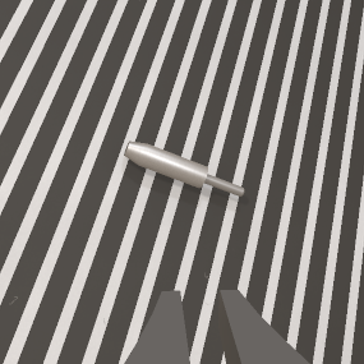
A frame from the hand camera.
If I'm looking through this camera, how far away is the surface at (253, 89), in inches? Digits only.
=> 9.0
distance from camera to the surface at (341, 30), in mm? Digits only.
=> 260
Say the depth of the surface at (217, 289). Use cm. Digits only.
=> 19.3
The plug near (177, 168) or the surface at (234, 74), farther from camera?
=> surface at (234, 74)
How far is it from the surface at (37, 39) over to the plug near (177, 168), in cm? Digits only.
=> 7.9
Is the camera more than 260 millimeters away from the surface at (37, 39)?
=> no
